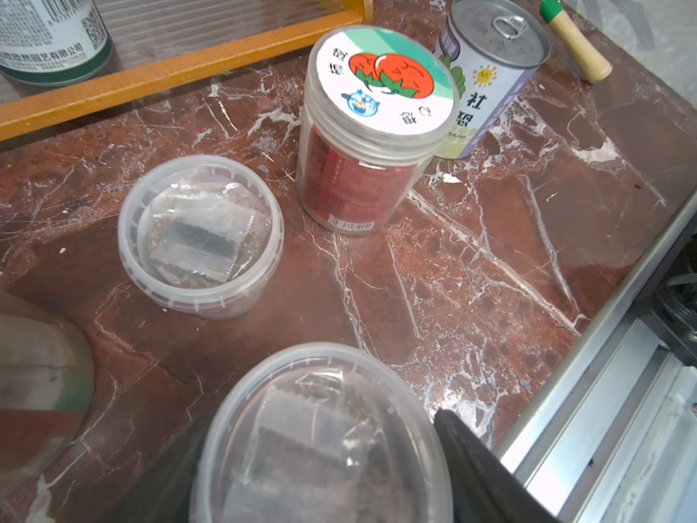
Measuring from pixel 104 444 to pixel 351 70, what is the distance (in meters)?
0.216

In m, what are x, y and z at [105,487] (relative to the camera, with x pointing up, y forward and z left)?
(-0.101, 0.130, 0.116)

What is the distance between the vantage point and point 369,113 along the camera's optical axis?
142 mm

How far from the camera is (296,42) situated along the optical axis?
24.9cm

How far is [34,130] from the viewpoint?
0.166 metres

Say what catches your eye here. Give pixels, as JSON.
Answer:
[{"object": "clear plastic cup", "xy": [315, 421]}]

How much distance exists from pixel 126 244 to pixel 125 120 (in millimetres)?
153

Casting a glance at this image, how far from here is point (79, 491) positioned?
0.417ft

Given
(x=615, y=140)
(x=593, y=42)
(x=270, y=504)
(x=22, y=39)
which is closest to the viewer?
(x=270, y=504)

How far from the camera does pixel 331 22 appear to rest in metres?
0.267

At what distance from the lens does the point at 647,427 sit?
21.6 centimetres

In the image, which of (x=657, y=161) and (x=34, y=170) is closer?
(x=34, y=170)

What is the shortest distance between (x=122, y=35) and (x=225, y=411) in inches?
12.06

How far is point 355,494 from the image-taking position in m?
0.080

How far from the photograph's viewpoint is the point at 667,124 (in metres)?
0.384

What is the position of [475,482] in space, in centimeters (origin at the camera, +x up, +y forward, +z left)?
(-4.8, 7.1, -2.9)

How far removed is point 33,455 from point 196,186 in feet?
0.420

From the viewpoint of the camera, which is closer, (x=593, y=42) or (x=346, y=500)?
(x=346, y=500)
